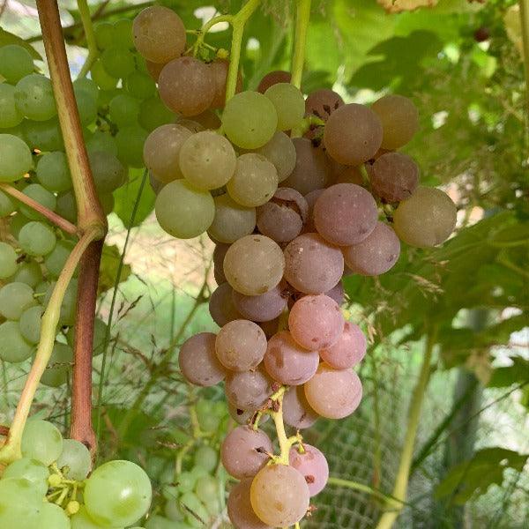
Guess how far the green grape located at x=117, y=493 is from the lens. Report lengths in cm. The camera is separated from the green grape located at x=117, y=493 by 26.8 centimetres.
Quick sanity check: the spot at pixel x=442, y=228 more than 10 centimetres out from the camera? Yes
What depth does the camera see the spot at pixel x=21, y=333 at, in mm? From where the picture was taken, the spot at pixel x=21, y=333 is about 343 millimetres away.
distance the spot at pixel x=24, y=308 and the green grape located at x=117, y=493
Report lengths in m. distance from the spot at pixel x=24, y=308 to the green grape located at x=117, y=493 is roughly 0.096 metres
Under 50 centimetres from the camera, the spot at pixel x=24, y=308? Yes
